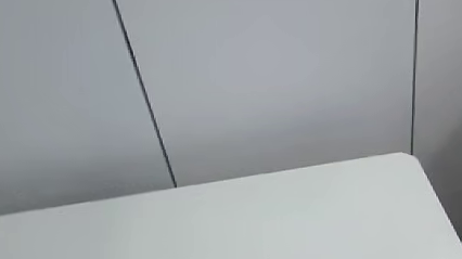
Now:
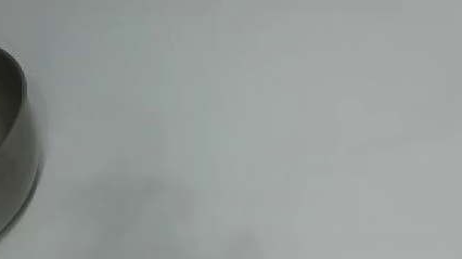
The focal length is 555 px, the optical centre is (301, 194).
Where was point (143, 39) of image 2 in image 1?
[113, 253]
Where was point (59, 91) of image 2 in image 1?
out of view
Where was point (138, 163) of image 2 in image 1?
out of view
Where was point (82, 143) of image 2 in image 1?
out of view
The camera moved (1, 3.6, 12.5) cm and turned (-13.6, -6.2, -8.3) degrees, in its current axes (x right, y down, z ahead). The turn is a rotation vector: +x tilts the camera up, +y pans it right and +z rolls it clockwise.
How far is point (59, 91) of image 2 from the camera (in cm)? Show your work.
In image 1: out of view, so can't triangulate
Depth ≈ 51.1 cm
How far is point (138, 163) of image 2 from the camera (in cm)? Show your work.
In image 1: out of view, so can't triangulate
Depth ≈ 44.8 cm
